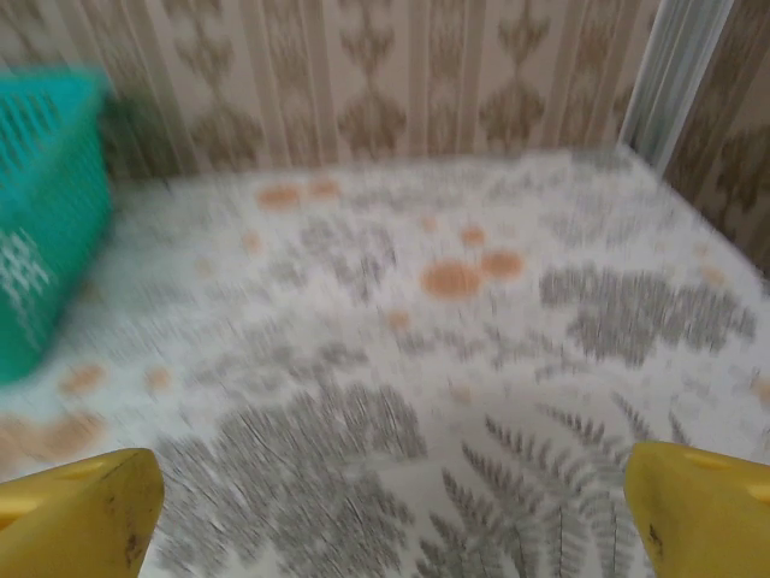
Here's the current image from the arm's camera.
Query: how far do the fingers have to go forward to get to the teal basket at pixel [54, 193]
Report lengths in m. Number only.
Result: 0.216
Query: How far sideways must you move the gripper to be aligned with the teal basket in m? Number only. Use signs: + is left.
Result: +0.205
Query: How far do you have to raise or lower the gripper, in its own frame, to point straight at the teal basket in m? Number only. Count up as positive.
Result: +0.004
